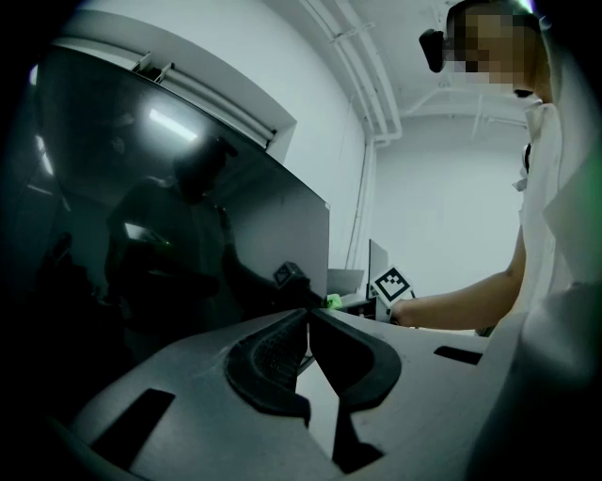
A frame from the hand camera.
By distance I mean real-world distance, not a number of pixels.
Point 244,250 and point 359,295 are 1.42 m apart.
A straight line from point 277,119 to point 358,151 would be 1.14 m long.
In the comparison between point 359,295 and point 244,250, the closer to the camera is point 244,250.
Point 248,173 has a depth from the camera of 0.15 m.
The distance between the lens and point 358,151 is 1.43 m.
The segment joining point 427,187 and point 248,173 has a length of 1.98 m.
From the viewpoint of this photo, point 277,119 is 0.66 m away.
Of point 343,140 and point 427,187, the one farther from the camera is point 427,187.
